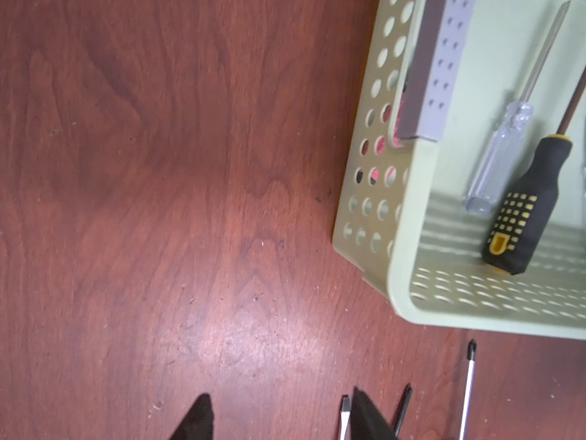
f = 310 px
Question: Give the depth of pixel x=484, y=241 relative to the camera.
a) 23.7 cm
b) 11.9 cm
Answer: a

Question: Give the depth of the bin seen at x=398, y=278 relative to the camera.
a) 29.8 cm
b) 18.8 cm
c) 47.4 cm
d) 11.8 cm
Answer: d

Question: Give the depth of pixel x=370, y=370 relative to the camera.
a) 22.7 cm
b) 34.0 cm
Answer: a

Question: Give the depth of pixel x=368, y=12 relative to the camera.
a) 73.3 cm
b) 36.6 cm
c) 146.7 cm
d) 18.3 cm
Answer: d

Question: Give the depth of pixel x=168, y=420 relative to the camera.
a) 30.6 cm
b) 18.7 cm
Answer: b

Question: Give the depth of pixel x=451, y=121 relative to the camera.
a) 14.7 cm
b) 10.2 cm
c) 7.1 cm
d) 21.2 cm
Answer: d

